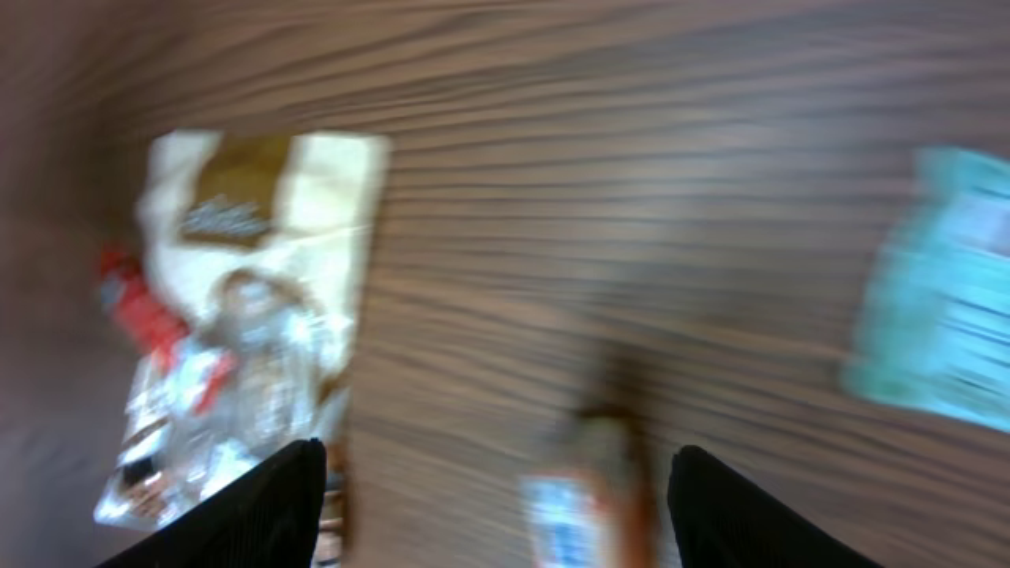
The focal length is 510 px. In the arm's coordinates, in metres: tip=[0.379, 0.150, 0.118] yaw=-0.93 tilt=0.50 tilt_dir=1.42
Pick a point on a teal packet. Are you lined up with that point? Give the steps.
Teal packet: at (931, 362)
Where the gripper would land: (611, 346)
Error right in the picture ~ 0.101 m
Error up in the picture ~ 0.007 m (as if seen from straight overhead; perspective puts the point's pixel below the landing spot)
Picture right, in the arm's axes = (cos(yaw), sin(yaw)) = (cos(-0.93), sin(-0.93)) = (0.598, -0.802)
Picture up, in the arm's axes = (-sin(yaw), cos(yaw)) = (0.802, 0.598)
Move = error right * picture right + error up * picture up = 0.101 * (0.598, -0.802) + 0.007 * (0.802, 0.598) = (0.066, -0.077) m
Goal = tip + move = (0.379, 0.150) + (0.066, -0.077) = (0.445, 0.073) m
Length of the move = sqrt(0.066**2 + (-0.077)**2) = 0.101 m
Lined up (within 0.02 m)? 0.101 >= 0.02, so no
